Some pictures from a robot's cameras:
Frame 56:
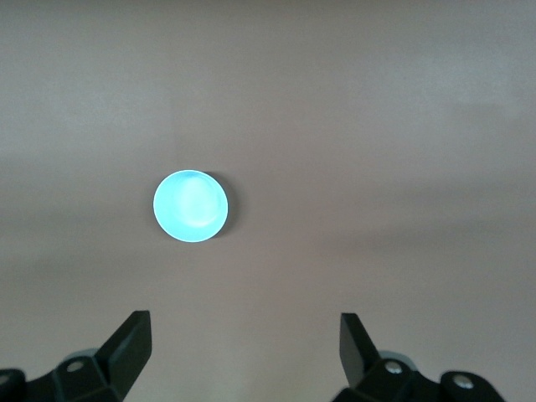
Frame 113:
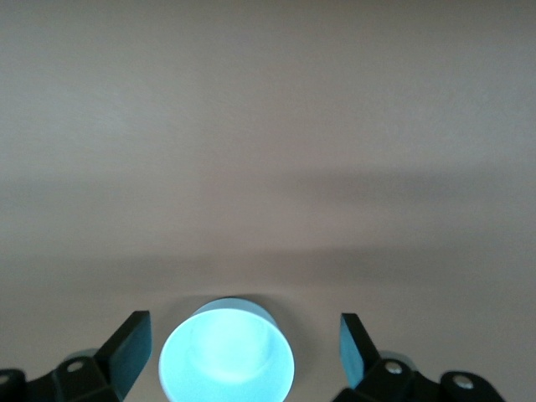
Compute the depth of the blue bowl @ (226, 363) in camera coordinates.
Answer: Approximately 0.328 meters.
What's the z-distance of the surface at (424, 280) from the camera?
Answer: 0.314 meters, roughly.
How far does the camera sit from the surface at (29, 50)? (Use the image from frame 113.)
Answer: I'd estimate 0.283 meters.
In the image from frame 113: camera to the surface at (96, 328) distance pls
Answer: The depth is 0.323 meters.
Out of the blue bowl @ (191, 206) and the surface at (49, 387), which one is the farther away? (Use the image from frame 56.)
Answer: The blue bowl @ (191, 206), it's more distant.
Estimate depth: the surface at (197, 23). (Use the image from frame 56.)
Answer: Depth: 0.507 meters.
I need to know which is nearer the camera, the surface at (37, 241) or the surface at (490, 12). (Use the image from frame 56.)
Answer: The surface at (490, 12) is nearer.
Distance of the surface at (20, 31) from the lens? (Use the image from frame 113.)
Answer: That's 0.281 meters.
